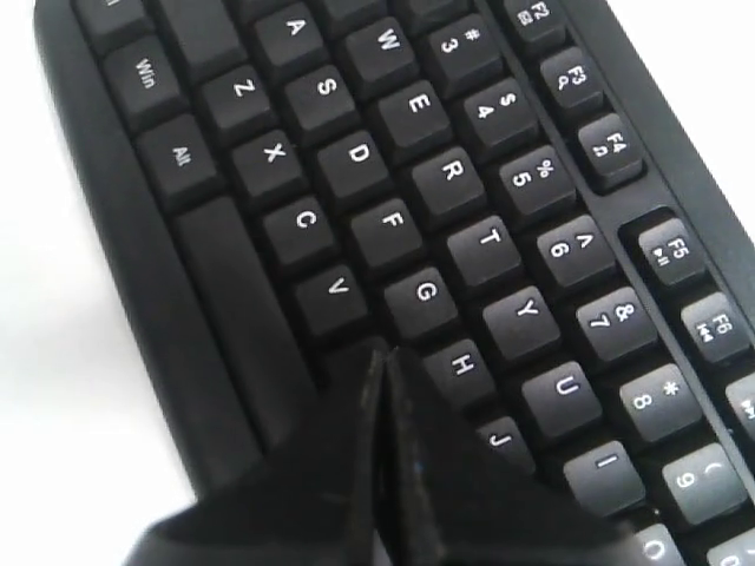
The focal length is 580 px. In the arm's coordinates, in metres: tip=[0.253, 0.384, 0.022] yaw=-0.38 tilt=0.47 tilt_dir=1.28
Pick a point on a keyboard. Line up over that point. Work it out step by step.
Keyboard: at (326, 182)
Going straight down, the gripper lands at: (384, 411)
Offset right in the image ≈ -0.016 m
Offset up in the image ≈ 0.055 m
Image right, in the arm's axes = (cos(yaw), sin(yaw)) = (cos(-0.38), sin(-0.38)) = (0.929, -0.371)
Image up, in the arm's axes = (-sin(yaw), cos(yaw)) = (0.371, 0.929)
Move = offset right × image right + offset up × image up = -0.016 × (0.929, -0.371) + 0.055 × (0.371, 0.929) = (0.006, 0.057) m
Goal = tip + move = (0.253, 0.384) + (0.006, 0.057) = (0.259, 0.441) m
Length of the move = √(0.006² + 0.057²) = 0.057 m
Lined up already (within 0.02 m)? 0.057 ≥ 0.02, so no
